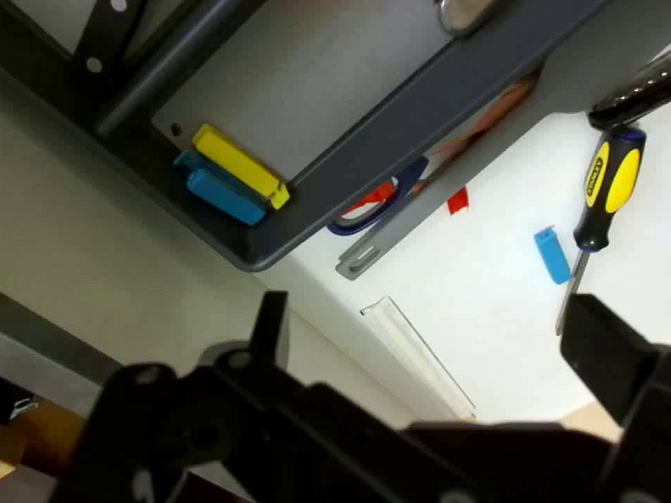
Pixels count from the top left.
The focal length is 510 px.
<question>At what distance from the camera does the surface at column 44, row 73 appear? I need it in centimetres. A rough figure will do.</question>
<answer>Roughly 24 cm.</answer>
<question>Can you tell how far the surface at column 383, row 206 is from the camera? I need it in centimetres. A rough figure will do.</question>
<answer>35 cm, roughly.</answer>
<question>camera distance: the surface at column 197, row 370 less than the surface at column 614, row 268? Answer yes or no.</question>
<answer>Yes.</answer>
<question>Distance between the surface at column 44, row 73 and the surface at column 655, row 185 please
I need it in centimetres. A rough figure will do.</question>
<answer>About 40 cm.</answer>
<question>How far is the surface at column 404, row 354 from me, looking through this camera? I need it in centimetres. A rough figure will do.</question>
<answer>Around 45 cm.</answer>
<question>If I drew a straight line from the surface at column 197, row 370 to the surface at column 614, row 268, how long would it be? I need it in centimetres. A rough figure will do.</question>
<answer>Roughly 41 cm.</answer>
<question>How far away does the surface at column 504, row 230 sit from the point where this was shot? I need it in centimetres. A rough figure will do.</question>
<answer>That's 39 cm.</answer>
